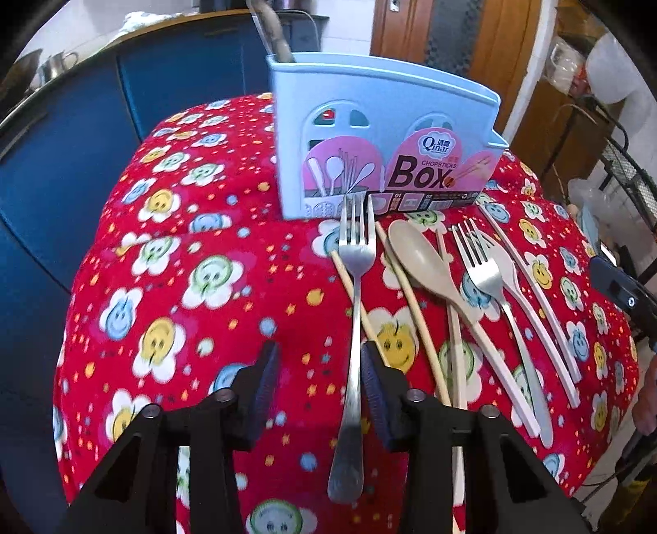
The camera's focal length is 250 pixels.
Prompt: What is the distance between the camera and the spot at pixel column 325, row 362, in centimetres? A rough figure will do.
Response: That's 13 cm.

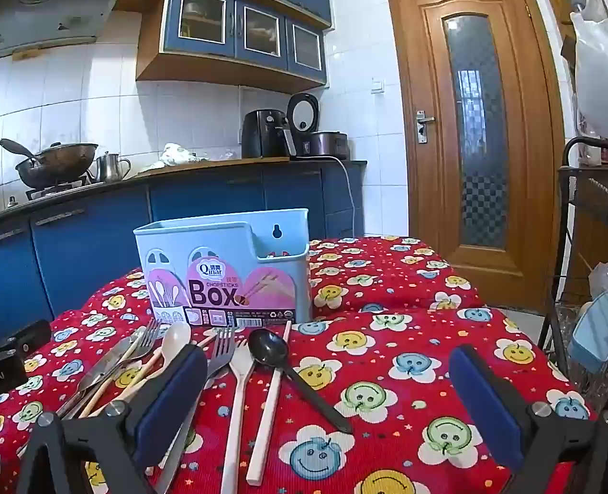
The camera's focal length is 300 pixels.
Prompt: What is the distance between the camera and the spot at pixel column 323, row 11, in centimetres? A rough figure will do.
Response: That's 144 cm.

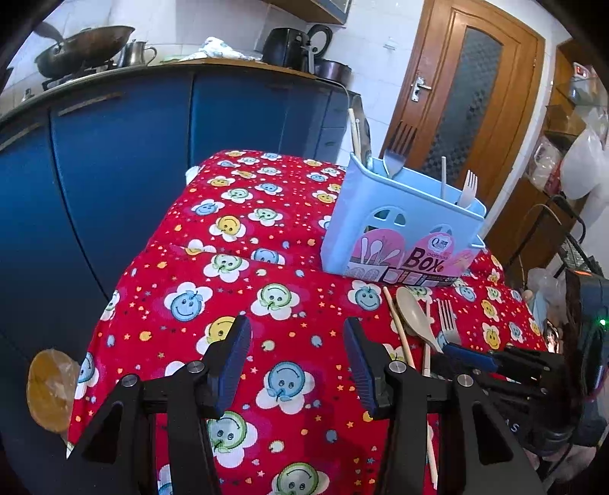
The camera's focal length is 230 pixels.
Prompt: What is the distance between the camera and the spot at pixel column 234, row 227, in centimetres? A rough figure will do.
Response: That's 26 cm.

